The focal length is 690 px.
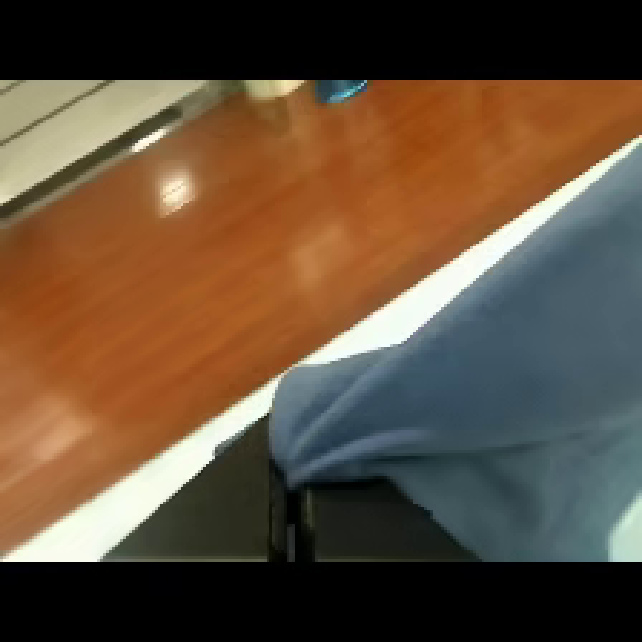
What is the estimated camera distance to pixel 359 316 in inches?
35.87

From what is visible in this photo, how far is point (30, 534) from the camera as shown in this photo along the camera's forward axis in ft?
2.721

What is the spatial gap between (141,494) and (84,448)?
106 millimetres

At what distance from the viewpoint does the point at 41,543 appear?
819 millimetres

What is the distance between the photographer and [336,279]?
930 millimetres

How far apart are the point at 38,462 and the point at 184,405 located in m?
0.203

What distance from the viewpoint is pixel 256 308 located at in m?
0.921

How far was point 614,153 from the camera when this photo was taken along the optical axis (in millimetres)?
955

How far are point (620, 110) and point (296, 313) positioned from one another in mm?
565

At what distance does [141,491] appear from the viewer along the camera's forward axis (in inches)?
32.74

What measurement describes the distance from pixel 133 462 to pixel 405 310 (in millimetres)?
398

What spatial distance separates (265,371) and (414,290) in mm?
230

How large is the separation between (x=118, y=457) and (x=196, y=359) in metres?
0.156

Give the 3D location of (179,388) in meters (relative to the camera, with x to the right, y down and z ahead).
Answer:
(-0.154, 0.072, 0.886)

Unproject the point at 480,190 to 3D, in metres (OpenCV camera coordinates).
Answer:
(0.253, -0.199, 0.964)

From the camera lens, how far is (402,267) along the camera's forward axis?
92.6 centimetres

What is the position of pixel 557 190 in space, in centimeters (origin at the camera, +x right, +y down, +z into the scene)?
(36.1, -19.8, 96.2)

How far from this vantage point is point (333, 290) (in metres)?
0.923
